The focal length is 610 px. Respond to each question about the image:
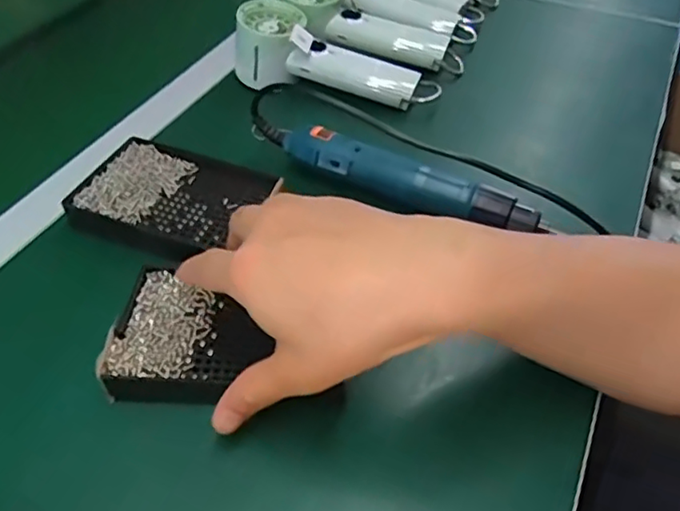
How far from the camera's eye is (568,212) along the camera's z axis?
0.42 m

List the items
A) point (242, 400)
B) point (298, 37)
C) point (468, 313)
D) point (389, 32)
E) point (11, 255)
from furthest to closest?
1. point (389, 32)
2. point (298, 37)
3. point (11, 255)
4. point (242, 400)
5. point (468, 313)

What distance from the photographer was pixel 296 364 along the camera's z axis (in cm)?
29.2

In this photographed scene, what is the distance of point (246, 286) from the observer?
28.5cm

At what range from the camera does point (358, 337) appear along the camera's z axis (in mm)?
274

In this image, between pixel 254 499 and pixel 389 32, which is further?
pixel 389 32

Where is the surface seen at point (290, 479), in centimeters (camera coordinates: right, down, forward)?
(-2.7, 12.0, 32.8)

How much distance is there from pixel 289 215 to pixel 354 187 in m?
0.17

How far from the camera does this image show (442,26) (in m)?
0.63

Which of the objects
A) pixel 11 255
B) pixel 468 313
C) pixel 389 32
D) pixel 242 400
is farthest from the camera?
pixel 389 32

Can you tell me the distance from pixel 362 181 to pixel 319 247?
0.20m

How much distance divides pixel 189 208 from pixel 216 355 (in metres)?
0.14

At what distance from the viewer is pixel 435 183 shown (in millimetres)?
450

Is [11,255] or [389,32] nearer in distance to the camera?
[11,255]

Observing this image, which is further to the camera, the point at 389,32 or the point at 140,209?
the point at 389,32

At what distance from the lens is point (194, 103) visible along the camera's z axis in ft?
1.97

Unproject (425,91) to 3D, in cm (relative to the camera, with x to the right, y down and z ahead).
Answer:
(7.9, -15.2, 56.7)

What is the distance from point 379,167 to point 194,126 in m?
0.22

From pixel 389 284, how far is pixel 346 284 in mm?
19

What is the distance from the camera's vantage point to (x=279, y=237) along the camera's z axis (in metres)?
0.29

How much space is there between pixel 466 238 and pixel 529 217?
16.6 centimetres

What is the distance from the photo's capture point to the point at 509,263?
0.28 meters

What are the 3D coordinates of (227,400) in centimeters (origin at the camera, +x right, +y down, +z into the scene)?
(-5.9, 7.6, 32.1)
